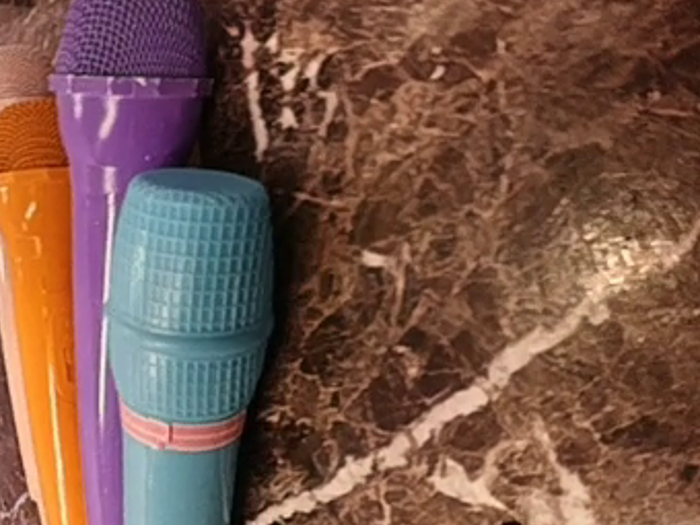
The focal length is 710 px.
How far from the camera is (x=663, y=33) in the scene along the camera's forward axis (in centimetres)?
11.0

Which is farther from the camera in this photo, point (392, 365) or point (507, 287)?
point (392, 365)

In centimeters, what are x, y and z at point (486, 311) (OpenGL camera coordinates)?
(2.8, -1.0, -14.3)

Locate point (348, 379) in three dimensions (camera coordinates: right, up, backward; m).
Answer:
(0.000, -0.029, -0.175)

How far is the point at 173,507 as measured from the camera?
187 millimetres

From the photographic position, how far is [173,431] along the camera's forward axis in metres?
0.18

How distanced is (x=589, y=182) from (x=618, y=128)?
11 millimetres

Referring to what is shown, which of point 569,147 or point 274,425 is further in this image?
point 274,425

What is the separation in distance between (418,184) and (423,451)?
0.06 meters

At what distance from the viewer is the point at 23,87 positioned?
28.0 cm

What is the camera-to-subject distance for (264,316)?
6.96 inches

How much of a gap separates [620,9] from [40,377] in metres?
0.25

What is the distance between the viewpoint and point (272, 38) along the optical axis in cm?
19.1

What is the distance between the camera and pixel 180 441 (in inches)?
7.05

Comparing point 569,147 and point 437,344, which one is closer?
point 569,147

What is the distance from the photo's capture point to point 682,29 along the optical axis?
107 millimetres

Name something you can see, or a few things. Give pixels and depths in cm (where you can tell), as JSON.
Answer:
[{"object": "purple toy microphone", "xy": [116, 196]}, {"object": "teal toy microphone", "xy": [182, 423], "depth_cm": 17.7}]

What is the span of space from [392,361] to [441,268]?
27mm
